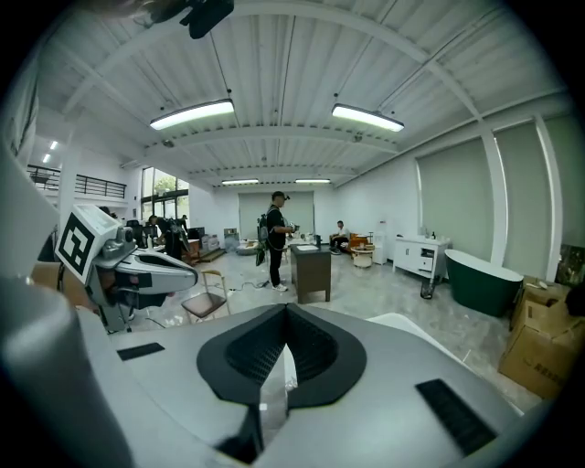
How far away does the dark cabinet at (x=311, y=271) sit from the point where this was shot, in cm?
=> 177.5 cm
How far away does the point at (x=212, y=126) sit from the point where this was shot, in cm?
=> 183.4 cm
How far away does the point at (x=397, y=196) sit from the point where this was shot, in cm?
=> 280.9 cm
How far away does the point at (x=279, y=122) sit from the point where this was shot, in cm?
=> 195.0 cm
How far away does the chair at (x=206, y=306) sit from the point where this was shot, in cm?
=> 105.1 cm
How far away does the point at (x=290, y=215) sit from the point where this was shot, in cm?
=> 532.1 cm
